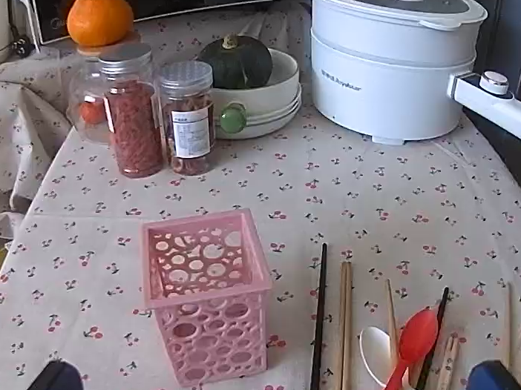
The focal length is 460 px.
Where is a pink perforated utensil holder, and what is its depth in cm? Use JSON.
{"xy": [208, 307], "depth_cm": 26.9}
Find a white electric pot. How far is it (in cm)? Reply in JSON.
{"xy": [393, 68], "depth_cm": 48.6}
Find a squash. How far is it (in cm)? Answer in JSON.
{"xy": [252, 83], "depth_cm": 54.0}
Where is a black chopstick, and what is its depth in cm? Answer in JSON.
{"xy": [315, 376], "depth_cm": 32.5}
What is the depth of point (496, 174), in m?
0.53
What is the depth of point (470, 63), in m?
0.51
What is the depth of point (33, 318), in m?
0.36
